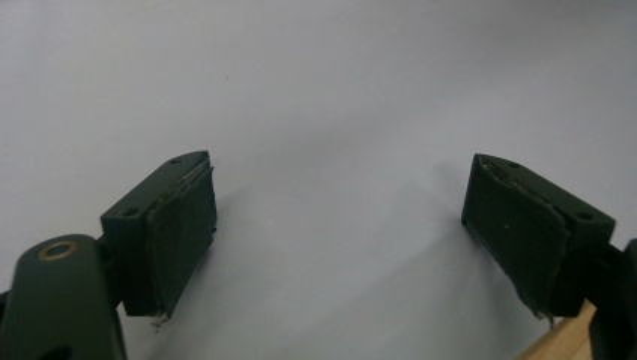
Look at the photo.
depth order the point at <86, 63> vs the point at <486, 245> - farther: the point at <86, 63>
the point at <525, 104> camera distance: 139 millimeters
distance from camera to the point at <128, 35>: 159 millimeters
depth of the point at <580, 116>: 136 millimeters
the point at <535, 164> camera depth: 121 millimeters
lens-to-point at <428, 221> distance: 107 millimeters
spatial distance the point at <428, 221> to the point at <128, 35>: 164 millimeters
